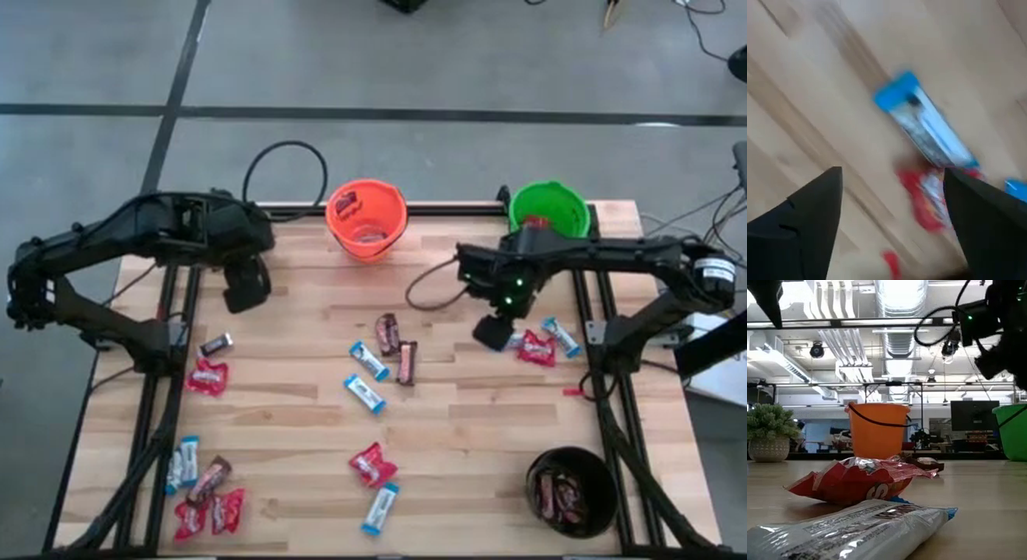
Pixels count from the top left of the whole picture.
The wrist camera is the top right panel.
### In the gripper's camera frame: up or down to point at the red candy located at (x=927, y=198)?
down

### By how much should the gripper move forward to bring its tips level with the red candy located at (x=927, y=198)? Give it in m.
0.081m

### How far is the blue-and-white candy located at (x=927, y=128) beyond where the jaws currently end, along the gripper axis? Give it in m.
0.080m

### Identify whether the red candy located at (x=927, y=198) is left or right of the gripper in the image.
right

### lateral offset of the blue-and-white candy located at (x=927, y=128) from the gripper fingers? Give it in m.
0.028m right

